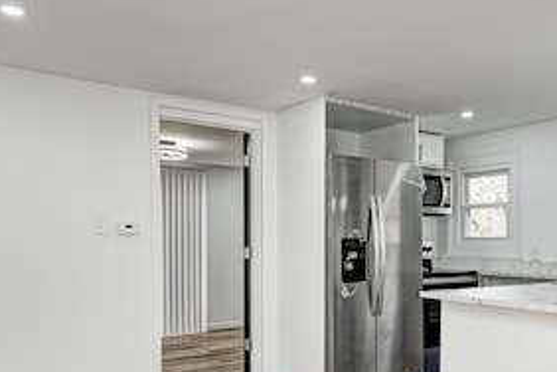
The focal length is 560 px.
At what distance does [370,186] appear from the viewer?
441cm

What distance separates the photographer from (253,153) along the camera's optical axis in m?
4.81

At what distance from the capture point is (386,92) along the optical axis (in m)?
4.24

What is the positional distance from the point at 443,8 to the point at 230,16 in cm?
104

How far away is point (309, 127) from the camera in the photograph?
14.6 feet

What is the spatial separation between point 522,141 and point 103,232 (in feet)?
12.6

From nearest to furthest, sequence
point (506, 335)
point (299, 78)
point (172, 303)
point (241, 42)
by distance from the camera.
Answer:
point (506, 335) → point (241, 42) → point (299, 78) → point (172, 303)

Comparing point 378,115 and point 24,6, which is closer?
point 24,6

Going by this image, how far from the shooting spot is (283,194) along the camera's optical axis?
472 centimetres

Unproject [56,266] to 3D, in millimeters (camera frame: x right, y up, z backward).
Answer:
(-1429, -542, -3807)

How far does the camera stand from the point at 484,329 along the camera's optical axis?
277cm

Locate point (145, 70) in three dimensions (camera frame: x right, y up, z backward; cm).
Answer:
(-82, 71, -377)

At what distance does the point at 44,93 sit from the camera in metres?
3.89

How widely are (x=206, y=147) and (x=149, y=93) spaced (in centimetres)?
248

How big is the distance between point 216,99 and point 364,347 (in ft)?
7.32

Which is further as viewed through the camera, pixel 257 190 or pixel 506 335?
pixel 257 190

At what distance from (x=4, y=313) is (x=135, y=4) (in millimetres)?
2099

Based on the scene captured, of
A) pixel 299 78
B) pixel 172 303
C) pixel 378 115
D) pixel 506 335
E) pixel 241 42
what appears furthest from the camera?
pixel 172 303

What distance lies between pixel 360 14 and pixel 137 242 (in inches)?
89.1

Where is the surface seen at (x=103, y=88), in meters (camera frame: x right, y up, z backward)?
(-1.17, 0.65, -4.10)

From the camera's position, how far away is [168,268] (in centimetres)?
744

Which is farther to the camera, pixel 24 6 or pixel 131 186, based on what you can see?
pixel 131 186

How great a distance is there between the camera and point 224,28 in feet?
9.98
